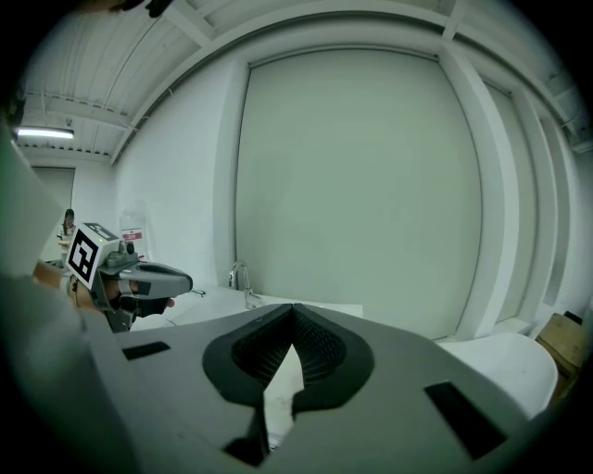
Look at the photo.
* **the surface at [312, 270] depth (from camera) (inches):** 29.1
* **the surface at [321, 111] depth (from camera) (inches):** 25.5
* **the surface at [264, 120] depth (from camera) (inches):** 29.0
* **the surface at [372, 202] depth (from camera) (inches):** 25.1
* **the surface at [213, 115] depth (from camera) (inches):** 25.6
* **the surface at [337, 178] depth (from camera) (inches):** 26.2
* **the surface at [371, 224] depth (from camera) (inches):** 25.5
